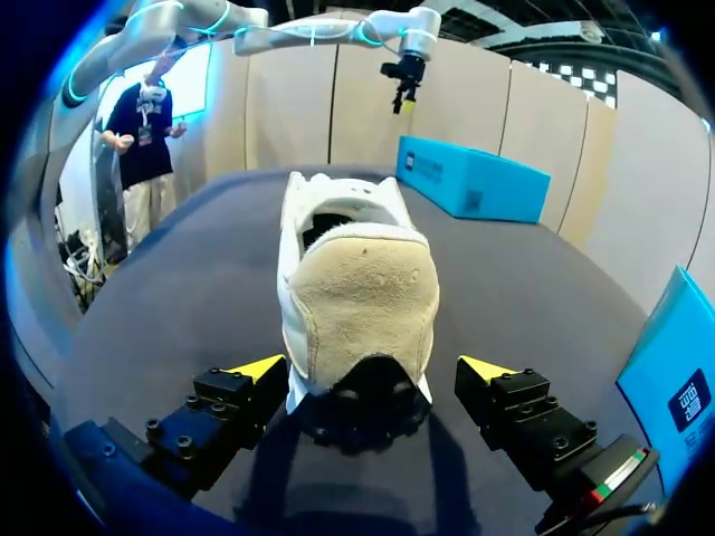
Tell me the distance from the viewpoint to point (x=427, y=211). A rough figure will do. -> 46 centimetres
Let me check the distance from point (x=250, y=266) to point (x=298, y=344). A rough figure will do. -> 21 centimetres
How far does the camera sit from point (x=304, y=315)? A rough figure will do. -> 8 centimetres
